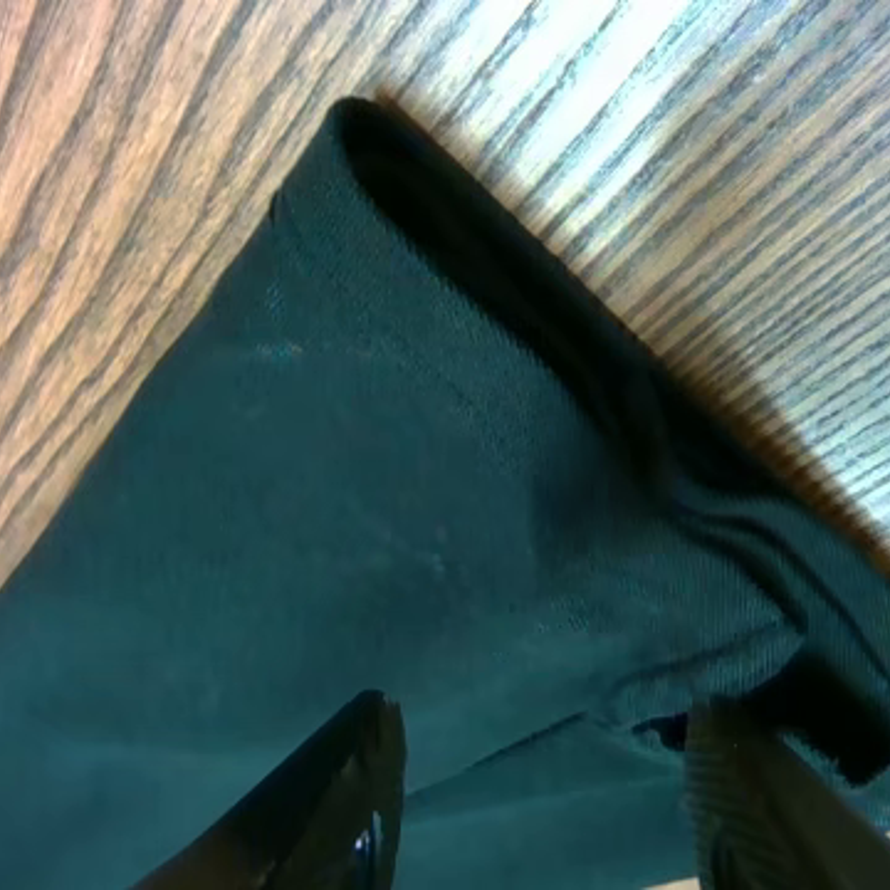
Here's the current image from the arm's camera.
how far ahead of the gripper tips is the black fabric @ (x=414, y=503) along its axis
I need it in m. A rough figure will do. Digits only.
0.07

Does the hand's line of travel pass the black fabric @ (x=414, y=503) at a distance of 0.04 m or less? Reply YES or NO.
YES.

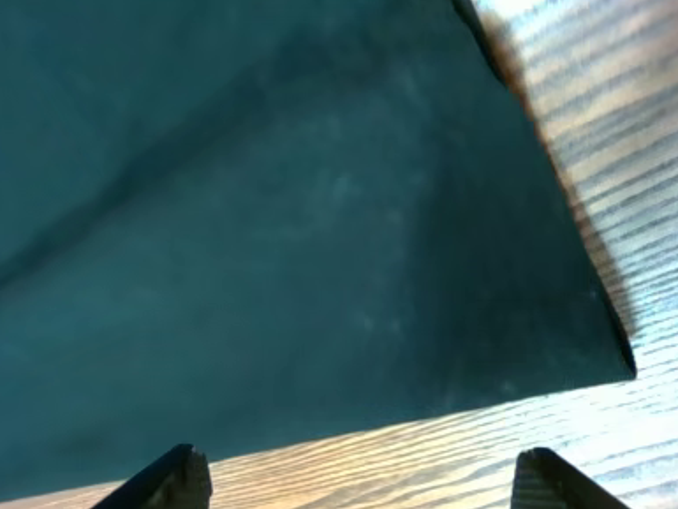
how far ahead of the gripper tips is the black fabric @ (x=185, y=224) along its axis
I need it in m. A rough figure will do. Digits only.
0.11

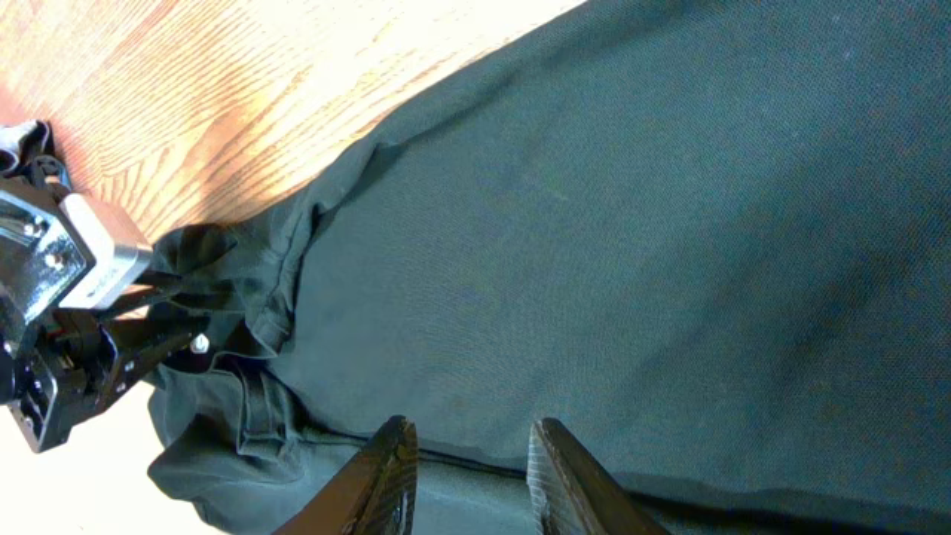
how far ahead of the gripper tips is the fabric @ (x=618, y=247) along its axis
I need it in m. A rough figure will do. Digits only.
0.11

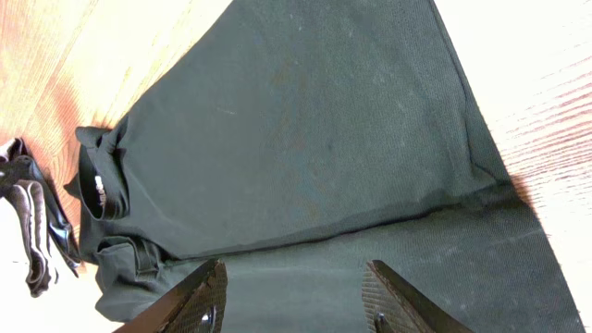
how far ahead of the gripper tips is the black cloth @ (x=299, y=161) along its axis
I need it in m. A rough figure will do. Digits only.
0.17

